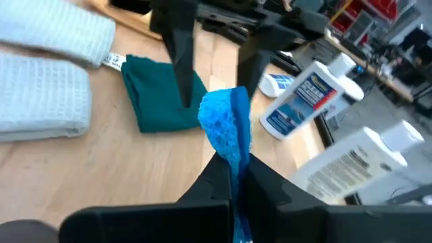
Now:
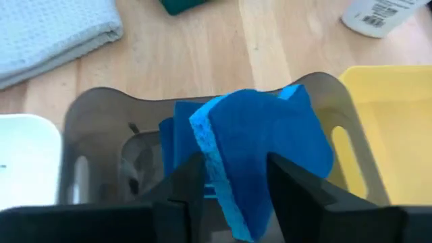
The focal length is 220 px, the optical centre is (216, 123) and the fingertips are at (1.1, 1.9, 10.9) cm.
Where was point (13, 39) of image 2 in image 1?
out of view
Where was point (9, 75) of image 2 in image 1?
out of view
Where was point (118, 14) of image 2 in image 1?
[90, 116]
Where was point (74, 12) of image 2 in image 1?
[46, 101]
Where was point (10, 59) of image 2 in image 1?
out of view
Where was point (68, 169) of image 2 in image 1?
out of view
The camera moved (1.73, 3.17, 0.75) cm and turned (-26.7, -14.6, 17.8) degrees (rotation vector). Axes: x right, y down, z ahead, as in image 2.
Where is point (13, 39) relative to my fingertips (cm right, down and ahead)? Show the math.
Same point in image 1: out of view, so can't triangulate
Depth ≈ 21.1 cm
Right of the camera ≈ -19.8 cm
Down from the camera ≈ -8.2 cm
From the fingertips = (right, down, depth) − fingertips = (-19.8, -8.2, 21.1) − (1.1, 1.9, 10.9) = (-20.9, -10.1, 10.2) cm
Between the fingers? no
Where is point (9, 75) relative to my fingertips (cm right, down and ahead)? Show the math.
Same point in image 1: out of view, so can't triangulate
Depth ≈ 20.5 cm
Right of the camera ≈ -19.6 cm
Down from the camera ≈ -4.6 cm
From the fingertips = (right, down, depth) − fingertips = (-19.6, -4.6, 20.5) − (1.1, 1.9, 10.9) = (-20.7, -6.5, 9.6) cm
Between the fingers? no
